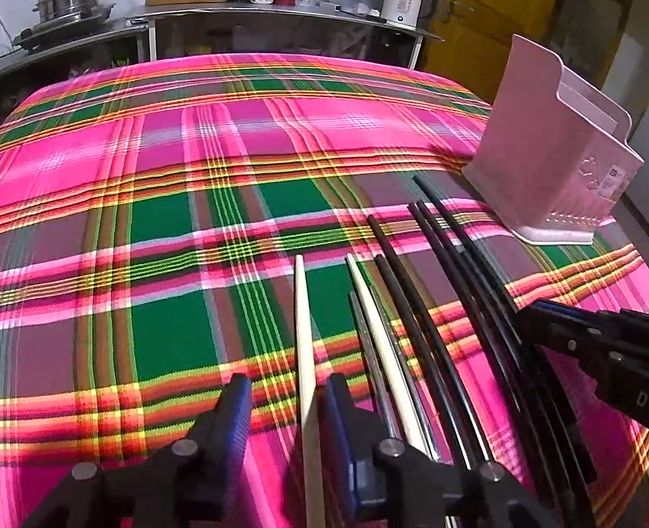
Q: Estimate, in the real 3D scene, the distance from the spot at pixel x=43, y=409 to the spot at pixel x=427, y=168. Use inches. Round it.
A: ~12 in
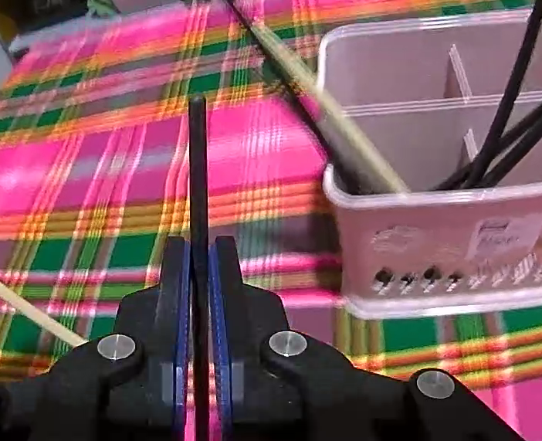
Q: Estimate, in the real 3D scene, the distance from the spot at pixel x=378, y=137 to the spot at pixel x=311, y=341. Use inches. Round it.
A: ~7 in
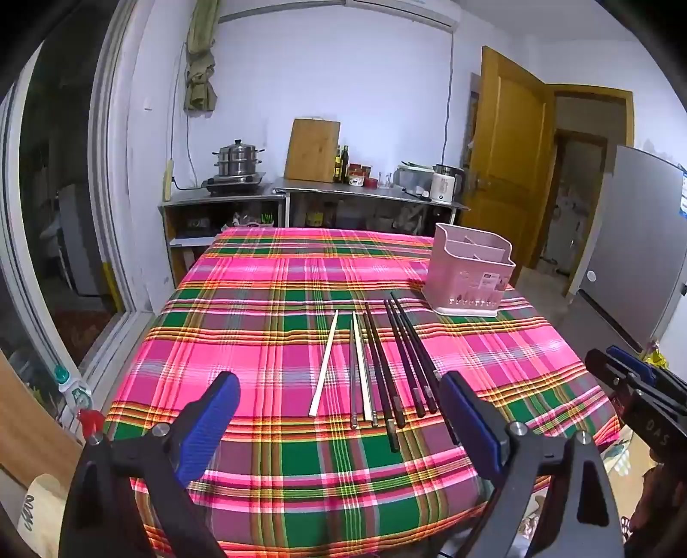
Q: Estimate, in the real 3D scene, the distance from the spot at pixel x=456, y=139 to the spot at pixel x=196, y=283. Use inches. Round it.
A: ~81 in
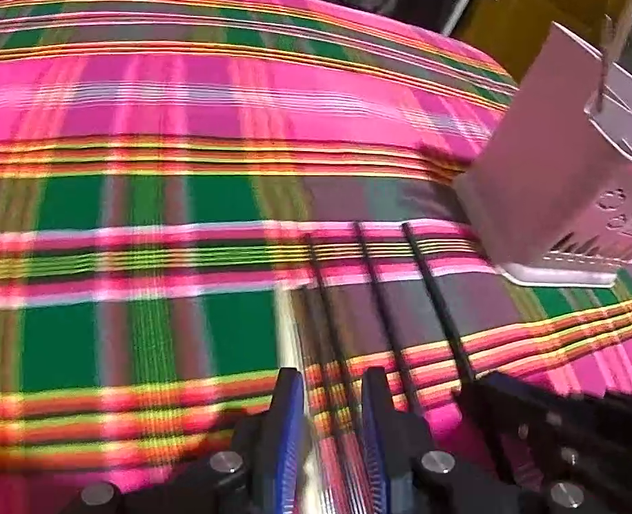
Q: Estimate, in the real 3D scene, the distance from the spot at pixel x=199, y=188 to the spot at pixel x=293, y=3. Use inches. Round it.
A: ~14 in
